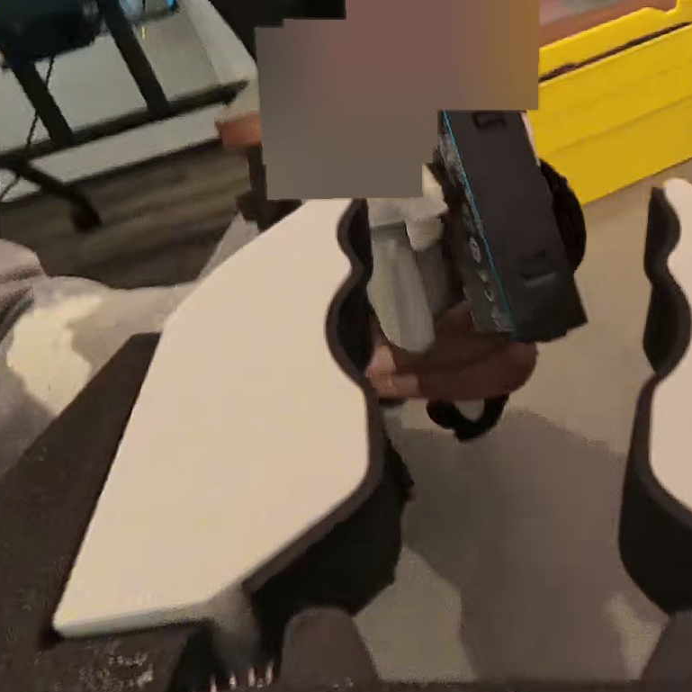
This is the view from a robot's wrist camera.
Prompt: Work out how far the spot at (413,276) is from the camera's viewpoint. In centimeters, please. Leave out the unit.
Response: 18.4

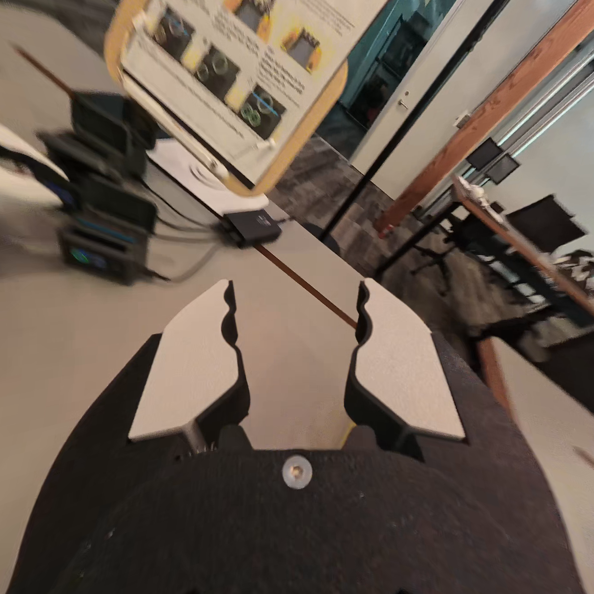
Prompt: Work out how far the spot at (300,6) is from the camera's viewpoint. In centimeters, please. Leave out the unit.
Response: 31.9

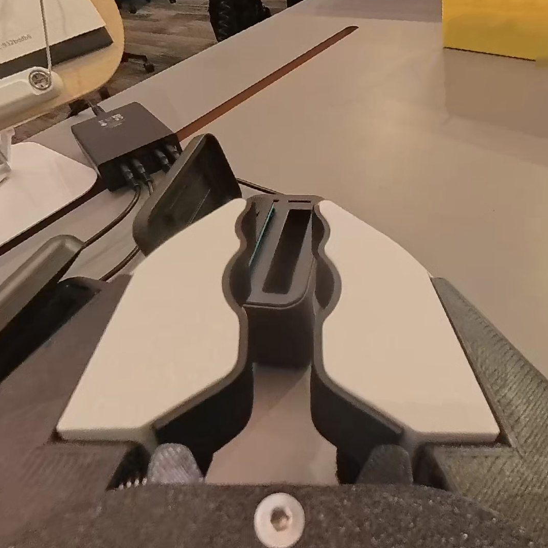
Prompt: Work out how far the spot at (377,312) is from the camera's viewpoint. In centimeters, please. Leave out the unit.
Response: 8.5

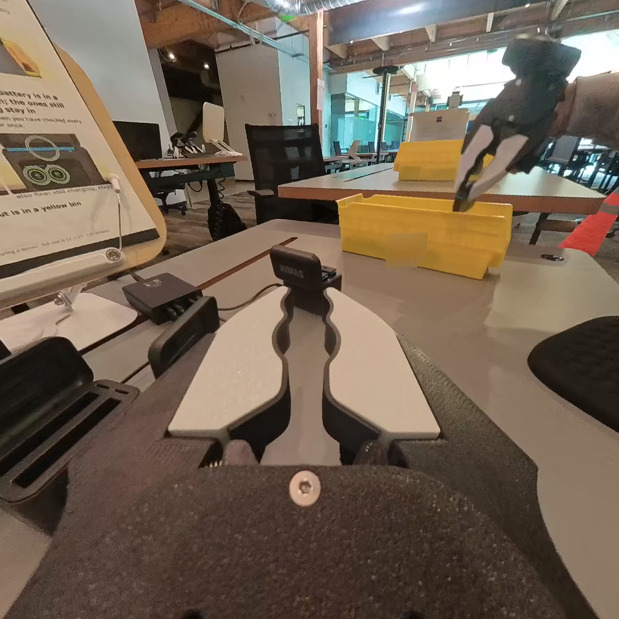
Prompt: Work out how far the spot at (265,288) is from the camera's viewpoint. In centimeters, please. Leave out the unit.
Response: 41.0

